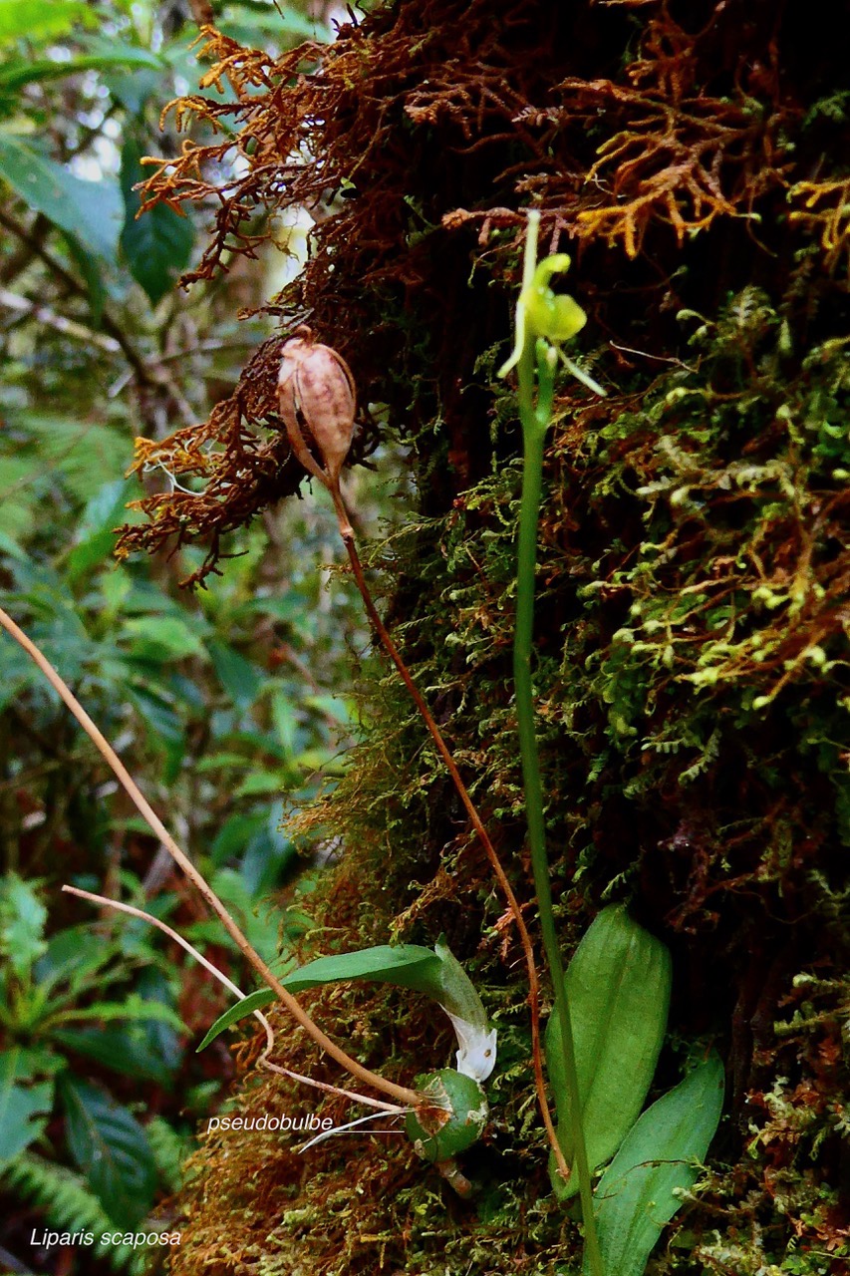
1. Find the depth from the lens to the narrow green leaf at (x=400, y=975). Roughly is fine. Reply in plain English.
The camera sees the narrow green leaf at (x=400, y=975) at a depth of 15 cm.
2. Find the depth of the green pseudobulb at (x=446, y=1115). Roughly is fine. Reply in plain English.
The camera sees the green pseudobulb at (x=446, y=1115) at a depth of 15 cm.
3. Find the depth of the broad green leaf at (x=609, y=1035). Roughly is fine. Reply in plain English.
The camera sees the broad green leaf at (x=609, y=1035) at a depth of 15 cm.
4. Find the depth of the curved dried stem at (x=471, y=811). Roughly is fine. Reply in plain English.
The camera sees the curved dried stem at (x=471, y=811) at a depth of 15 cm.
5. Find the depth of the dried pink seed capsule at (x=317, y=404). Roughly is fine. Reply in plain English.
The camera sees the dried pink seed capsule at (x=317, y=404) at a depth of 14 cm.
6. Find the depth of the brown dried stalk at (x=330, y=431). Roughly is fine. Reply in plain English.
The camera sees the brown dried stalk at (x=330, y=431) at a depth of 14 cm.
